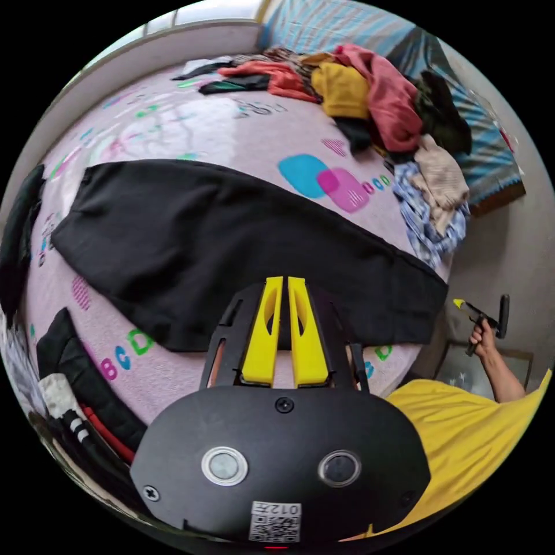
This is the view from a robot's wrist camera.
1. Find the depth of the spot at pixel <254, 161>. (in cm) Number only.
31.0
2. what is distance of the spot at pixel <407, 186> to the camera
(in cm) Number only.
37.9
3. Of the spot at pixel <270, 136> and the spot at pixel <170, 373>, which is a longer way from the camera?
spot at pixel <270, 136>
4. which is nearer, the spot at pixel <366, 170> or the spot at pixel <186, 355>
spot at pixel <186, 355>
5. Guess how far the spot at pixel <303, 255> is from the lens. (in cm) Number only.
28.6
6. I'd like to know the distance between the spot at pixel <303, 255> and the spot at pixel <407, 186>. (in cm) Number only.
47.7
